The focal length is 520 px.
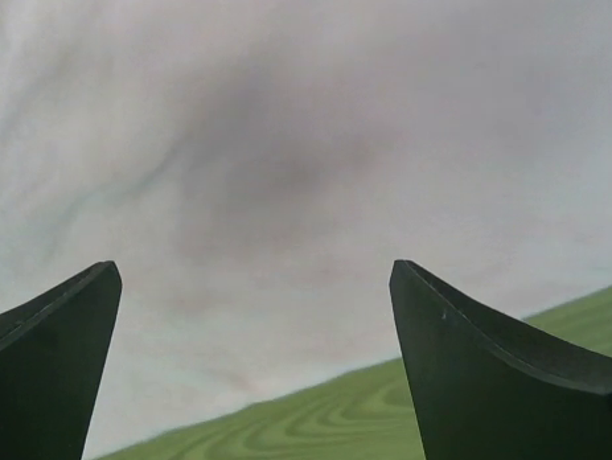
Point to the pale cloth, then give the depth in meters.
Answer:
(270, 85), 0.181 meters

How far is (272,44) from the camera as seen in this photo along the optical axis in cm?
17.6

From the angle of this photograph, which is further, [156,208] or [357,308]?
[357,308]

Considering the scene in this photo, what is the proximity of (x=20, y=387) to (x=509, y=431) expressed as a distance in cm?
8.3

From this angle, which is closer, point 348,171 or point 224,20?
point 224,20

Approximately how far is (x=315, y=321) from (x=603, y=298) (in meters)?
0.123

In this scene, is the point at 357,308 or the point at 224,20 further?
the point at 357,308

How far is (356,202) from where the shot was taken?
20.1cm

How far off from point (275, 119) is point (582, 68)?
4.43 inches

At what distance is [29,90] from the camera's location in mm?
173

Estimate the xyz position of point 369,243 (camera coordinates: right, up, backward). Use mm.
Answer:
(25, -5, -208)

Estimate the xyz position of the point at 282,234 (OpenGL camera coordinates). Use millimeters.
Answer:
(-10, -2, -203)

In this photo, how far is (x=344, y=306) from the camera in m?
0.218

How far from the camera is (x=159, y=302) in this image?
209 millimetres

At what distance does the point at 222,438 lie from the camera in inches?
9.39

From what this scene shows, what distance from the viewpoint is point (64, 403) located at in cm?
11.1

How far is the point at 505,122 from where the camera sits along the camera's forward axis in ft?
0.639

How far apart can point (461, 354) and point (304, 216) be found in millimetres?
110
